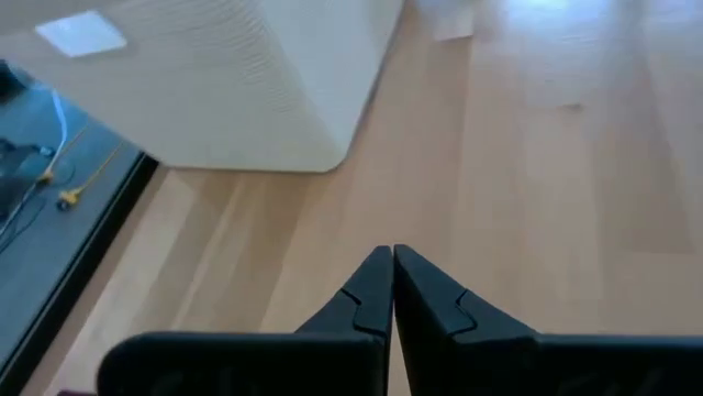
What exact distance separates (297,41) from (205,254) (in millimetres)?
217

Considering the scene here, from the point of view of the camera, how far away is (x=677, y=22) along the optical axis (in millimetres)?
304

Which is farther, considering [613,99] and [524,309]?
[613,99]

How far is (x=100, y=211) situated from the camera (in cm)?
42.5

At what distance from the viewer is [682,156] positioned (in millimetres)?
243

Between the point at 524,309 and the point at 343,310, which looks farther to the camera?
the point at 524,309

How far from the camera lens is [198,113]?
1.012ft

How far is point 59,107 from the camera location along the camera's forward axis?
9.926 ft

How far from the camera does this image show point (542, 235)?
0.246m

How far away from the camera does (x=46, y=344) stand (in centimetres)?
35.1

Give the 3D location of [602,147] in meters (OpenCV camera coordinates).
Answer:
(0.187, -0.040, 0.266)

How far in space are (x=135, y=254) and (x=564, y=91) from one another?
1.483 ft

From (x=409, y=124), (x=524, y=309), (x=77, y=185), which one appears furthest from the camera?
(x=77, y=185)

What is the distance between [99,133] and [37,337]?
2713 mm

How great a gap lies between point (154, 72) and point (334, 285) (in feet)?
0.694

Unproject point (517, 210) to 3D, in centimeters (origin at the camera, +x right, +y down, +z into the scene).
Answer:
(12.1, 0.7, 26.2)

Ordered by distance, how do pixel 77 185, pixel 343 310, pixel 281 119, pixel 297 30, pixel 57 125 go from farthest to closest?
pixel 57 125 → pixel 77 185 → pixel 281 119 → pixel 297 30 → pixel 343 310

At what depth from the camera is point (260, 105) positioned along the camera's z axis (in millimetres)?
271

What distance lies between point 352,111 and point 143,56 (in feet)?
0.585

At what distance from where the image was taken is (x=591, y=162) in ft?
0.861

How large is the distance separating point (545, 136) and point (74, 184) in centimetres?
277.5

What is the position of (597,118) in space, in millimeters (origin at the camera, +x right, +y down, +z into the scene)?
(193, -66, 281)

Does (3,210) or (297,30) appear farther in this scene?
(3,210)
